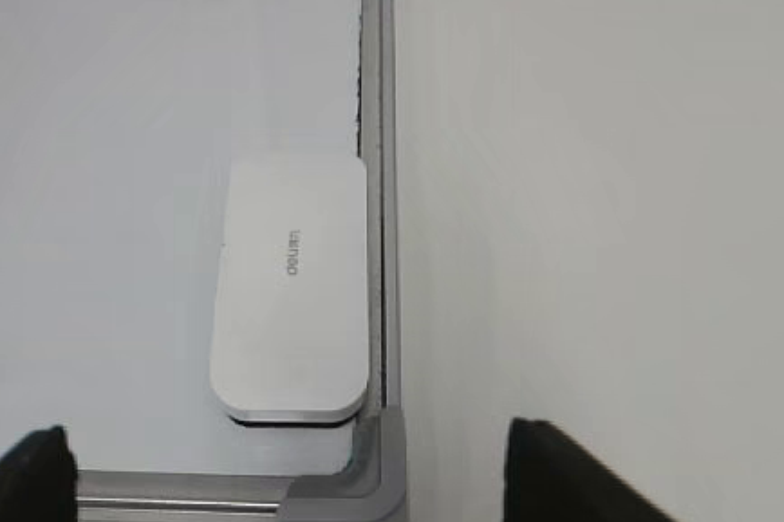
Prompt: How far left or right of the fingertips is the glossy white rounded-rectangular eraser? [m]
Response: 0.007 m right

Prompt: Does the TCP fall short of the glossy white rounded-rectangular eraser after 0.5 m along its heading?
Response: No

